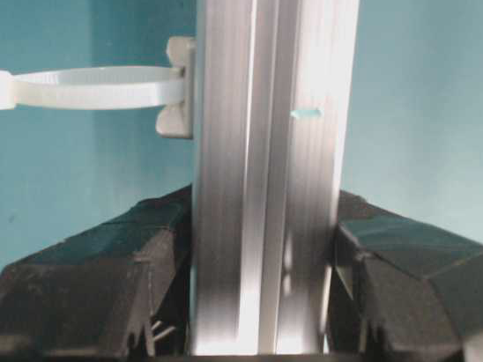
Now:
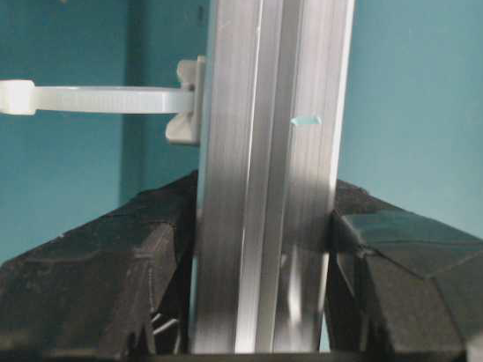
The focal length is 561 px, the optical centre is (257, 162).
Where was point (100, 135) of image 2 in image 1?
[121, 122]
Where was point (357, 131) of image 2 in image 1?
hidden
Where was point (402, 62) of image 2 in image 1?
hidden
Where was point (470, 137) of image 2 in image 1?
[399, 113]
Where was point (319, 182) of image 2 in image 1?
moved
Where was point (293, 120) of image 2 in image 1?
moved
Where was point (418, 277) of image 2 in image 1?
on the gripper
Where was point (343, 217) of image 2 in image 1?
on the gripper
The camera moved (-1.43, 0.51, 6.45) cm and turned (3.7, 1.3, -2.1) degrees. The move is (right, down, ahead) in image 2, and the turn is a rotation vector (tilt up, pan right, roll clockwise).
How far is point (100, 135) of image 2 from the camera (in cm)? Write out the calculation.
Same point in image 1: (121, 122)
Lens distortion: small
With the camera's turn undone = (121, 122) rotated by (-3.7, -1.3, 2.1) degrees = (109, 153)
Parallax in y = 153 - 135 = 18 px
Pixels from centre = 153 - 162 = -9 px
Depth = (focal length · move down - pixels from centre · move ahead) / parallax = (561 · 0.51 - (-9) · 6.45) / 18 = (286.11 - (-58.05)) / 18 = 344.16 / 18 = 19.1 cm
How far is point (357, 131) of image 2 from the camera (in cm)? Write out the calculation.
Same point in image 1: hidden, so can't triangulate
Depth ≈ 19.3 cm
